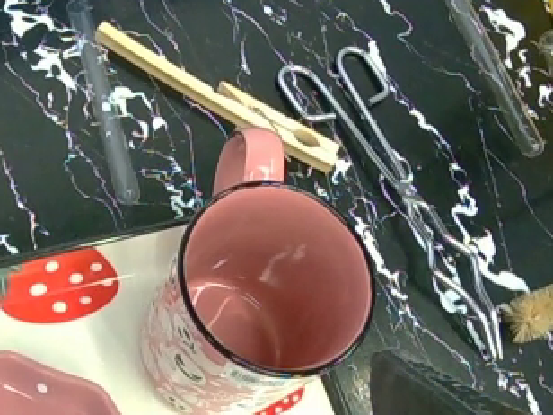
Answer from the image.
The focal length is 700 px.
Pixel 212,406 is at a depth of 33.8 cm.
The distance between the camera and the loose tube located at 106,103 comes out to 44.2 cm.
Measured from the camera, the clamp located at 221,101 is 45.8 cm away.
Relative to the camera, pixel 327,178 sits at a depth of 47.3 cm.
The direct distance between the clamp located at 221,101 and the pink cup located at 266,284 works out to 13.9 cm.
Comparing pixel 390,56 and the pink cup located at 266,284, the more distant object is pixel 390,56.
